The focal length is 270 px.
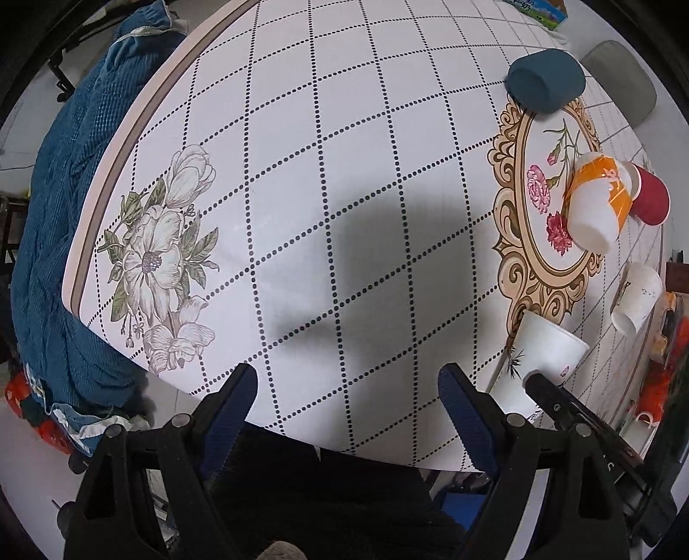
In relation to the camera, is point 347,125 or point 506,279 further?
point 506,279

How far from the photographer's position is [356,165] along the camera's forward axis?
18.6cm

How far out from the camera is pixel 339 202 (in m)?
0.189

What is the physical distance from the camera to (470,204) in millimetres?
197

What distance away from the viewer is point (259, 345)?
19.4cm

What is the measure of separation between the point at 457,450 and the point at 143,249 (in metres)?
0.358

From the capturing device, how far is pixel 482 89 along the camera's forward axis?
185 mm

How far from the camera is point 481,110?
0.188 metres

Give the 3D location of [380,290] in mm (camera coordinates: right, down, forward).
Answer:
(26, -2, 199)

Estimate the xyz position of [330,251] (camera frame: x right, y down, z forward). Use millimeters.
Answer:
(-12, -30, 192)

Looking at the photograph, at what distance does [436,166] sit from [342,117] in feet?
0.286

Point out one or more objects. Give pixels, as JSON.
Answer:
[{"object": "dark teal cup", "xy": [544, 79]}, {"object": "red cup", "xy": [647, 196]}]

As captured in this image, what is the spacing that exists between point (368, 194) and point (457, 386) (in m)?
0.149

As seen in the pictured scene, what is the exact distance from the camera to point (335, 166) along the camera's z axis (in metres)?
0.185

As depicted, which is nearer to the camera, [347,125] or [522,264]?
[347,125]

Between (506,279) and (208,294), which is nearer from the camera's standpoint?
(208,294)

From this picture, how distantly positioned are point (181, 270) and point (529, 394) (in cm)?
33.1

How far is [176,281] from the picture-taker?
0.182 m
